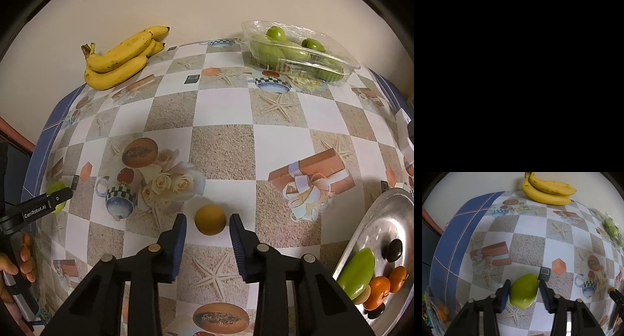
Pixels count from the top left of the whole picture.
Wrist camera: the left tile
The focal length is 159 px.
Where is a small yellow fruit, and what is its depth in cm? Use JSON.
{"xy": [210, 220], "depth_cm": 12.0}
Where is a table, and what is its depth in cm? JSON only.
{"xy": [225, 114], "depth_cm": 17.0}
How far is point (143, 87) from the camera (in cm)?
22.3
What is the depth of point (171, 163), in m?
0.164
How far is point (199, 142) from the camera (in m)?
0.165
